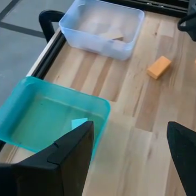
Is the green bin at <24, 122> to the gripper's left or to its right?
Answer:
Left.
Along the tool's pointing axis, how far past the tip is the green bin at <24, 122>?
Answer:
~9 inches.
